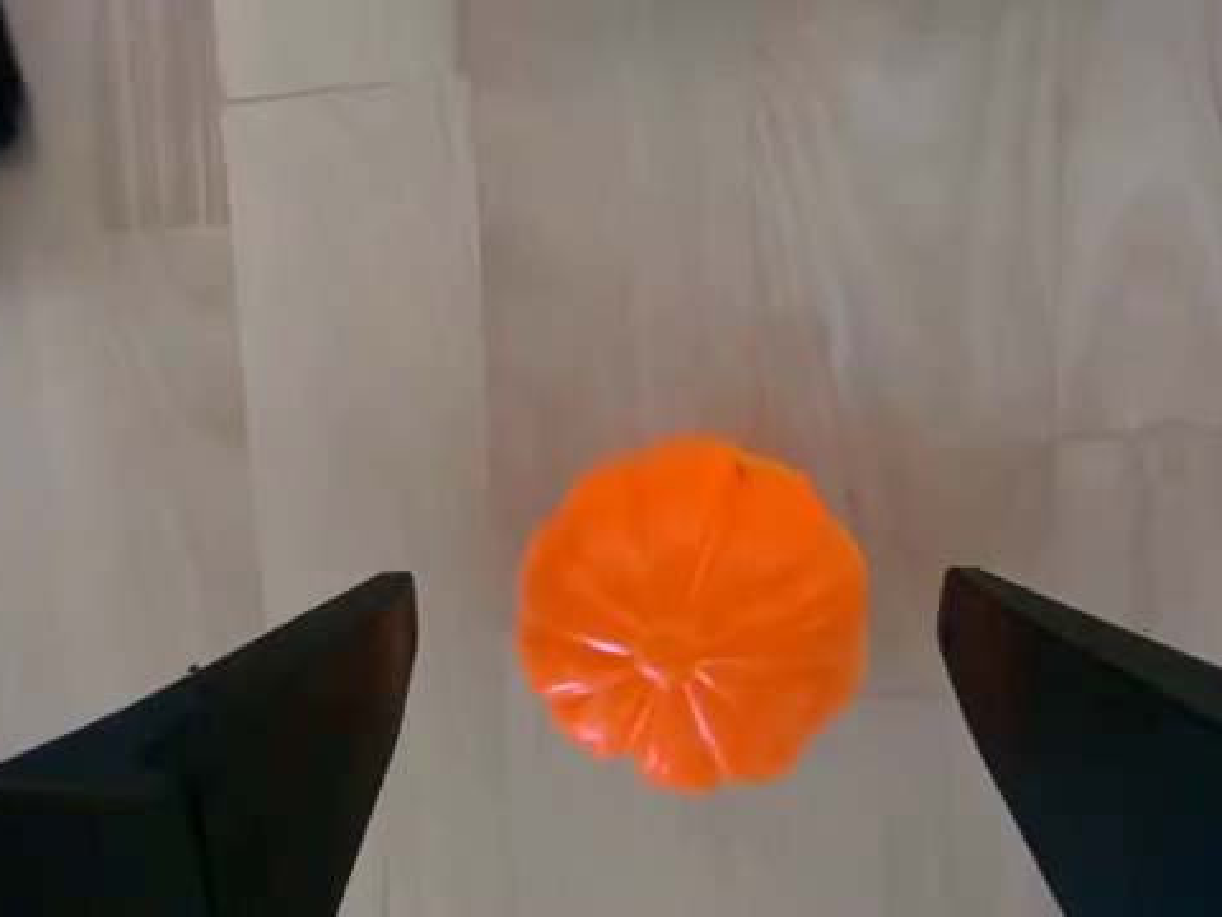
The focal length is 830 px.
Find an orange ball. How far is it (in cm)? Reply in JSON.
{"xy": [688, 612], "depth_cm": 10.8}
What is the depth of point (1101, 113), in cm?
12.5
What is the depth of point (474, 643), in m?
0.153
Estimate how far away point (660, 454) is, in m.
0.122
